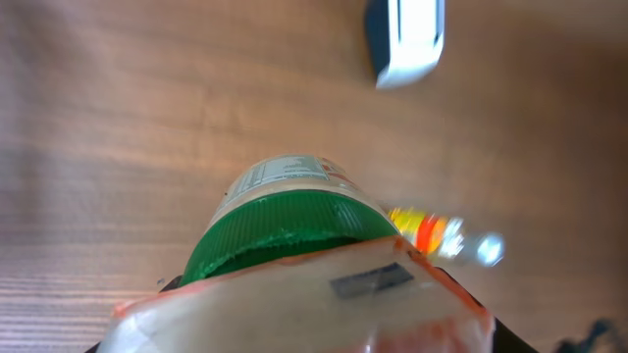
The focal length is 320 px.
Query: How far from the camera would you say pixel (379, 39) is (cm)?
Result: 42.5 centimeters
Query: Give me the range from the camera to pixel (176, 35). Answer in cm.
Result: 36.3 centimeters
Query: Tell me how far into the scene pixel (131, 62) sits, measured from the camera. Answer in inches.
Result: 13.6 inches
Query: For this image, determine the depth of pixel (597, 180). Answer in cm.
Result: 65.3 centimeters
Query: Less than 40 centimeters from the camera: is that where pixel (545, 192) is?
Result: nope
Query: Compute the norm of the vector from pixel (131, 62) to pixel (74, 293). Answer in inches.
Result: 9.8 inches
